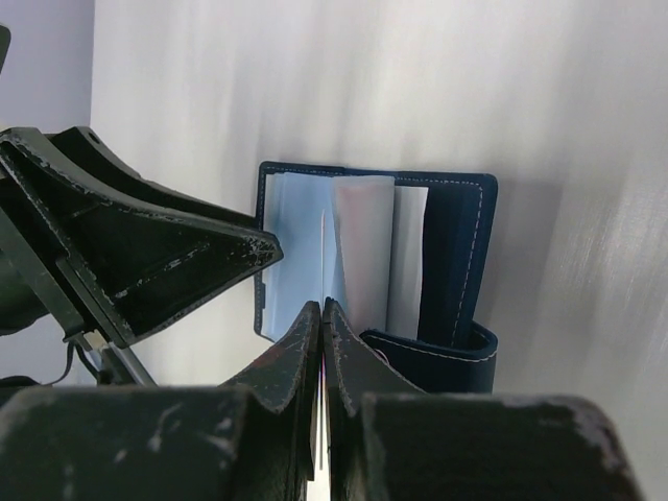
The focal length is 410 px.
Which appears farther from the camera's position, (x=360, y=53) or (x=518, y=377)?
(x=360, y=53)

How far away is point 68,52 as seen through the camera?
568mm

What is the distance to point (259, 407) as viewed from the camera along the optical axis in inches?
1.34

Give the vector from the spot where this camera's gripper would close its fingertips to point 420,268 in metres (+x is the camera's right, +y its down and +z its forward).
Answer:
(0.037, -0.014, 0.011)

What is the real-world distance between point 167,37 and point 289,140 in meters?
0.22

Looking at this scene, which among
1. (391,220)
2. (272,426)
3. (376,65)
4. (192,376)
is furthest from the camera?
(192,376)

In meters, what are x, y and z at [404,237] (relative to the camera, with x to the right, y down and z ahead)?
(0.028, -0.007, 0.162)

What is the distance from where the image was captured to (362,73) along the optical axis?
194 mm

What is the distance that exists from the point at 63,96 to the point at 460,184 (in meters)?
0.64

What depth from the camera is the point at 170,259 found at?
18.6cm

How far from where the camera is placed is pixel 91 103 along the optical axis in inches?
22.76

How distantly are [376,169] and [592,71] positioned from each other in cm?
8.9

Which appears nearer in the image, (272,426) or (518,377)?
(272,426)

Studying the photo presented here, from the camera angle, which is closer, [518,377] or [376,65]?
[518,377]

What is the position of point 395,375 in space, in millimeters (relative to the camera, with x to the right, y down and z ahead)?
(12, 25, 83)

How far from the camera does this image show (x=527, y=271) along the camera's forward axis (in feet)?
0.46

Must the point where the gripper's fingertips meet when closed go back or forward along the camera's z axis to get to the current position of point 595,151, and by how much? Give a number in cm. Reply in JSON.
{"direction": "back", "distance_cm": 2.5}

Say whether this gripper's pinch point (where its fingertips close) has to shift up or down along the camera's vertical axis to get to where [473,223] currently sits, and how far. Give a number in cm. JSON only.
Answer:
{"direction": "up", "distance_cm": 3.1}

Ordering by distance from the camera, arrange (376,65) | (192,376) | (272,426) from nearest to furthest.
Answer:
(272,426), (376,65), (192,376)

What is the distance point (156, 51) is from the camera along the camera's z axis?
0.39m

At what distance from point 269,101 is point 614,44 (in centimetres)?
18.1

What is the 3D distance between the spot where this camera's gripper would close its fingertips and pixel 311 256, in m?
0.05

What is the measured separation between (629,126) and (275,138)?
0.18m

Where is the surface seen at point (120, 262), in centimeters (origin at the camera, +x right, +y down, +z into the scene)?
(-9.4, 0.4, 17.9)

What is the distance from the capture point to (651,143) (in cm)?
11.4

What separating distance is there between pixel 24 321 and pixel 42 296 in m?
0.04

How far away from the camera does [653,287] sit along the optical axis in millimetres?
114
